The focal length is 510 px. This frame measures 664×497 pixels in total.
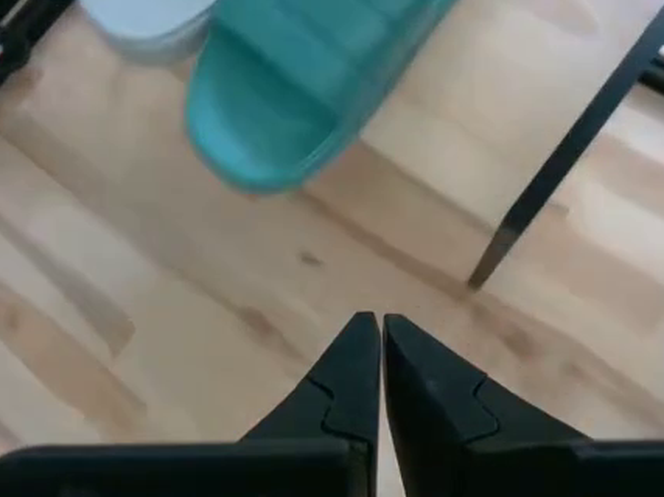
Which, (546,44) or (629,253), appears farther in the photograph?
(629,253)

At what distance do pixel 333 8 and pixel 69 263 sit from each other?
1.129ft

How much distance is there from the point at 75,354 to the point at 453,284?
0.322m

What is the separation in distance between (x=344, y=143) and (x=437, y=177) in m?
0.053

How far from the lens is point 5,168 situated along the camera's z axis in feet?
1.607

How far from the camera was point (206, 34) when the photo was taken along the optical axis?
281 mm

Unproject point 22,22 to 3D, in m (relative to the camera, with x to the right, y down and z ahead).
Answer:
(-0.310, -0.227, 0.509)

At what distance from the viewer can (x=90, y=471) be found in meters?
0.034

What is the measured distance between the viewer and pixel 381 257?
1.356ft

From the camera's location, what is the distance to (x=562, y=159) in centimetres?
22.7

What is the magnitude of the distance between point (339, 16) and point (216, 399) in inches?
11.86

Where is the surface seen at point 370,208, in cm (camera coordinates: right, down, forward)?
(3.3, -3.3, 42.4)

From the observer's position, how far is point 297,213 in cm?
43.3

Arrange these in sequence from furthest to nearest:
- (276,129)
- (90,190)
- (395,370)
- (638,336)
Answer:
1. (90,190)
2. (638,336)
3. (276,129)
4. (395,370)

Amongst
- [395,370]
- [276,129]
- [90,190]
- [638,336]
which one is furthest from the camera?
[90,190]

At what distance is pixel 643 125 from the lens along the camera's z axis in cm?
40.5

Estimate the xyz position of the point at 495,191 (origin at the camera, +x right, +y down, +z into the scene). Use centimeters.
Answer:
(8.5, -3.0, 26.2)

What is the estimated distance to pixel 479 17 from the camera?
286 mm

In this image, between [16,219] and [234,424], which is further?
[16,219]

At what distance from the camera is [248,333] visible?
41.5cm

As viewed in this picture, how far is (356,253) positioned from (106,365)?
0.229 m

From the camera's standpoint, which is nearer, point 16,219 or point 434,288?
point 434,288

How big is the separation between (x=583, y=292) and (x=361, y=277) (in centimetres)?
17.2
